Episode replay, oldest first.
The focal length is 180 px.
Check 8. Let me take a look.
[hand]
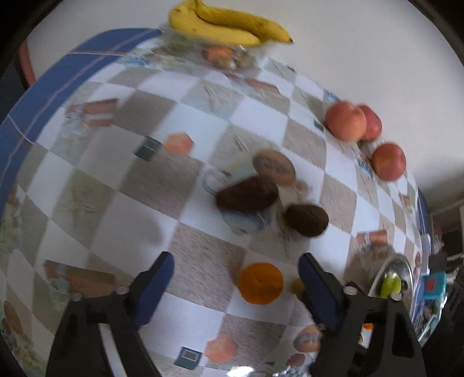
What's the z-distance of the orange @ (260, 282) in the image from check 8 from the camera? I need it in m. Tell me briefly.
About 0.124 meters from the camera.
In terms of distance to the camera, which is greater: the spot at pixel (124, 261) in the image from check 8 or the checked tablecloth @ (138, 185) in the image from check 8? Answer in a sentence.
The checked tablecloth @ (138, 185) in the image from check 8 is further away.
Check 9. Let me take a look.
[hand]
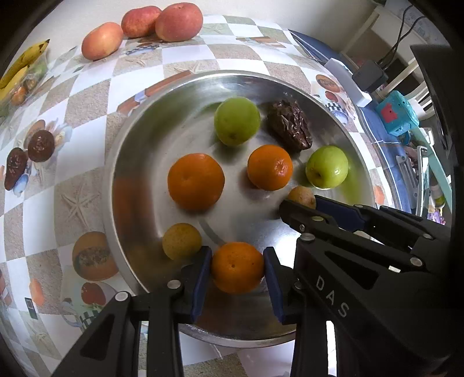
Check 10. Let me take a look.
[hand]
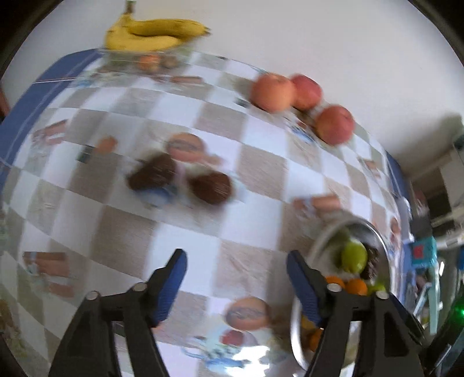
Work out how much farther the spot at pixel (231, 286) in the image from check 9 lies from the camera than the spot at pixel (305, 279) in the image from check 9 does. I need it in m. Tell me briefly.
0.032 meters.
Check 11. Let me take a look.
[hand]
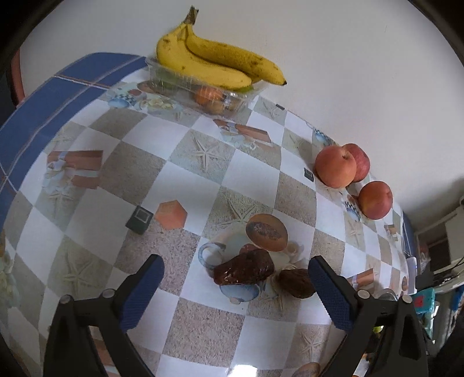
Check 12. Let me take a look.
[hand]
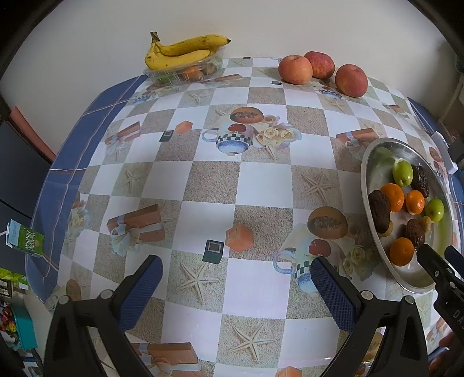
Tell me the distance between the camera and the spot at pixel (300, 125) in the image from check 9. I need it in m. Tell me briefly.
About 0.151 meters from the camera.
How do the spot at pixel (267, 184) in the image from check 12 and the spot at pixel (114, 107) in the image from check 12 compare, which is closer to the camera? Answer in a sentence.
It looks like the spot at pixel (267, 184) in the image from check 12 is nearer.
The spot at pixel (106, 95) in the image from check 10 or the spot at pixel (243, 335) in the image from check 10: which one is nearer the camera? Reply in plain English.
Should be the spot at pixel (243, 335) in the image from check 10.
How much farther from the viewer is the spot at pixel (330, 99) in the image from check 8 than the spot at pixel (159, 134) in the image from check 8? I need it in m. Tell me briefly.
Around 0.128 meters deeper.
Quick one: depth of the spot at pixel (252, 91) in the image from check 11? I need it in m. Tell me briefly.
Depth: 0.217 meters.
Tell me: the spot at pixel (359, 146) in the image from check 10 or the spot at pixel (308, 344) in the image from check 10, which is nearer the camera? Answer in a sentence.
That would be the spot at pixel (308, 344) in the image from check 10.
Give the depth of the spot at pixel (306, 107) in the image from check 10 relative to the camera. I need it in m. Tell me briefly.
0.285 meters or so.
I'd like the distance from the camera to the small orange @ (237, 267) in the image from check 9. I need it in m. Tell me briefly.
Looks like 0.100 meters.
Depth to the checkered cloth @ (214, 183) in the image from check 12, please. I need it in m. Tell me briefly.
Around 0.222 meters.
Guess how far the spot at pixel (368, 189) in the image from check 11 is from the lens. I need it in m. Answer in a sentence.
The camera is 0.273 meters from the spot at pixel (368, 189) in the image from check 11.
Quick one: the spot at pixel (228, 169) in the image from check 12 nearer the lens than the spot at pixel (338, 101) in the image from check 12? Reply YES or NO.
YES.
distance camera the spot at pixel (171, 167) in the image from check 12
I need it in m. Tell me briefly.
Somewhere near 0.240 meters.
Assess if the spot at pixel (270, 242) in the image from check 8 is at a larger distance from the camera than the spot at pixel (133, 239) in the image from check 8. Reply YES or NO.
YES.
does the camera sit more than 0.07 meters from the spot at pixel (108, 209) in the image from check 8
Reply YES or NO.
YES.
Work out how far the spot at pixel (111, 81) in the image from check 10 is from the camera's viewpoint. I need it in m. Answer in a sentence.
It's about 0.204 meters away.
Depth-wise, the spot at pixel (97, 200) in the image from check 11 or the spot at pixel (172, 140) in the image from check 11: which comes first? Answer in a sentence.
The spot at pixel (97, 200) in the image from check 11 is closer.
